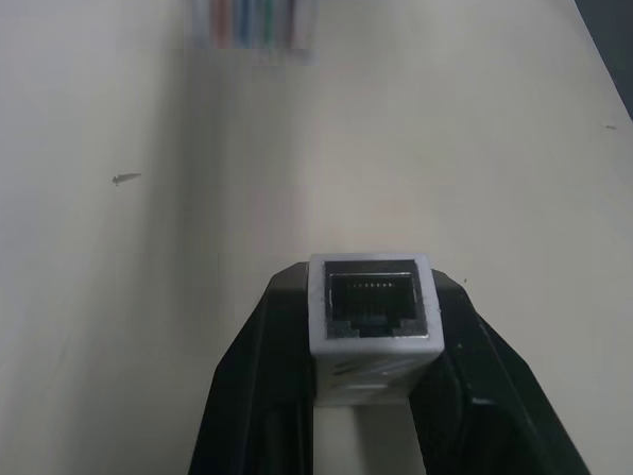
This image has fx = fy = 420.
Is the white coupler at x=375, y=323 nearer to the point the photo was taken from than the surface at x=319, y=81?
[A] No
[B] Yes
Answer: [B]
